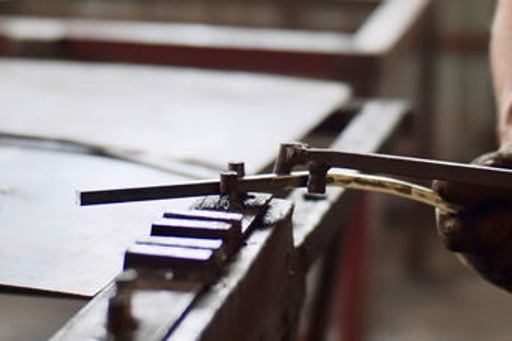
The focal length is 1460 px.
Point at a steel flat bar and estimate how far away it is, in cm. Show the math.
Location: (194, 188)
Opposite edges: (80, 200), (305, 179)
Size in the image = √((305 − 80)² + (200 − 179)²) = 226 px
Physical size ≈ 21.4 cm
Distance from the camera = focal length × physical size ÷ size in the image = 1460 × 21.4 ÷ 226 = 138.2 cm
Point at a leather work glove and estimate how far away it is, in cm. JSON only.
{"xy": [505, 221], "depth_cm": 151.5}
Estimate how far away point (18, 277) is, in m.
1.31
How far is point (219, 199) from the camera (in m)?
1.38
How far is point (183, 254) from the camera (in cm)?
123.8
